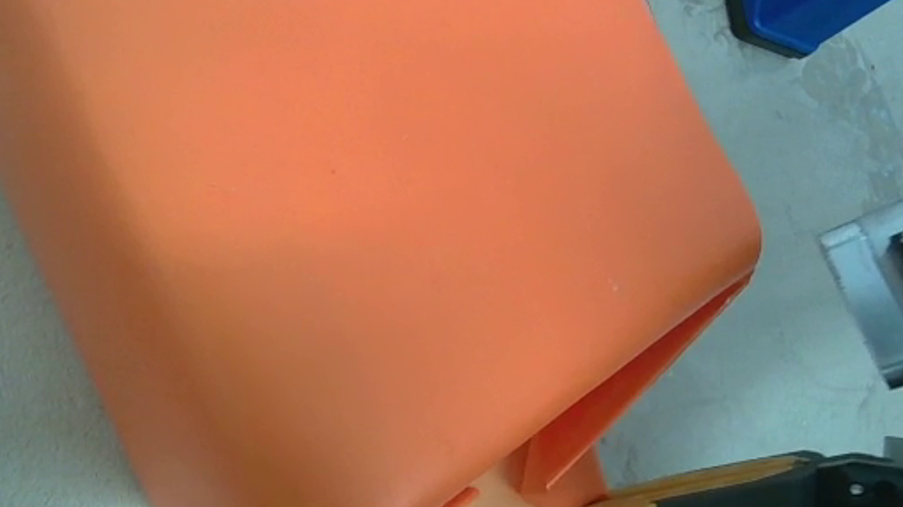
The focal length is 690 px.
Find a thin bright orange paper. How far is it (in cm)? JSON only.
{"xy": [376, 195], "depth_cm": 11.9}
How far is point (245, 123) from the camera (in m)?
0.110
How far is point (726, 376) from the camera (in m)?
0.289
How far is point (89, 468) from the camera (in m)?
0.156
